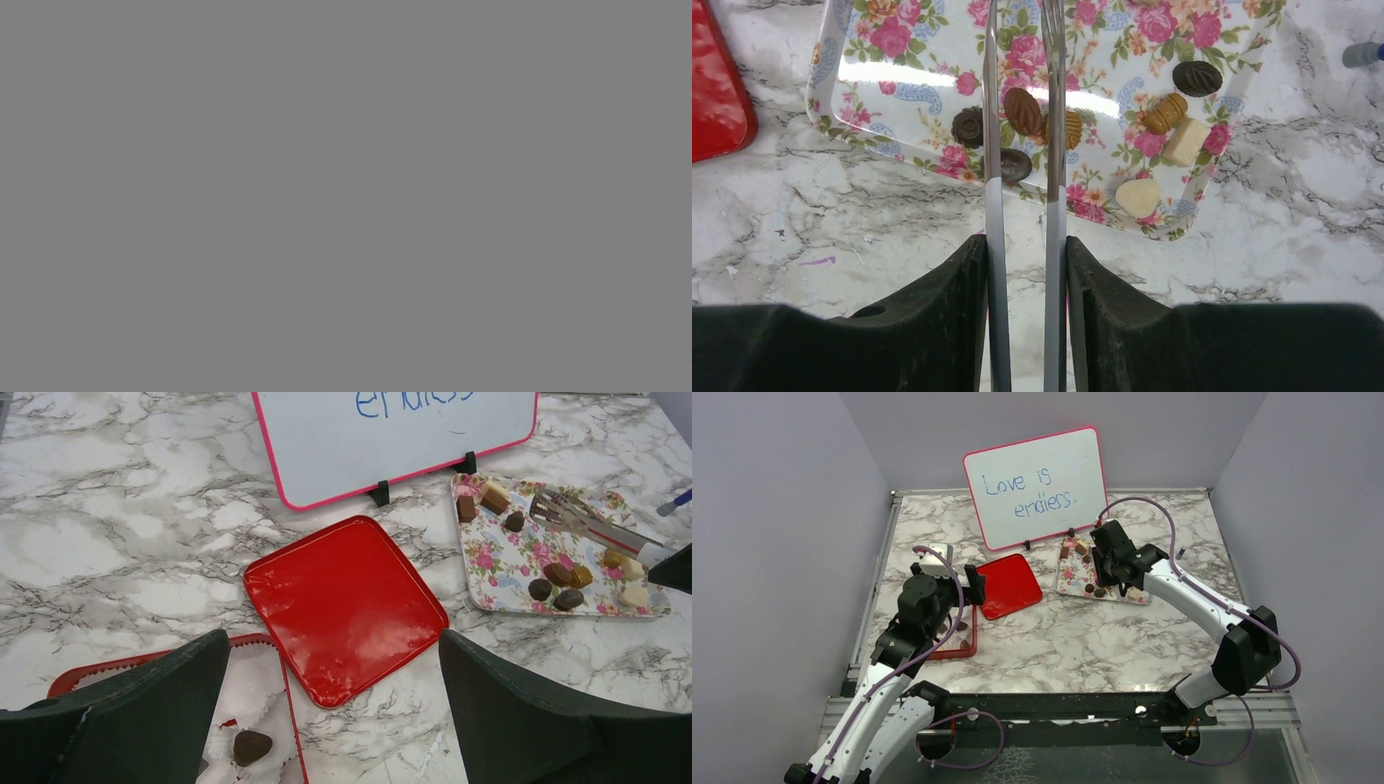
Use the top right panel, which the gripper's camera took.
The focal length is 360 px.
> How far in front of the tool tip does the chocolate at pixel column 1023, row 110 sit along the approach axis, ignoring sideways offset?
Roughly 12.2 centimetres ahead of the tips.
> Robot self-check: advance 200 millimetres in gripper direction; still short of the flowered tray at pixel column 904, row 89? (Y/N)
N.
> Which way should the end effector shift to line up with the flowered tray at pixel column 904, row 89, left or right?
Left, judging by the image.
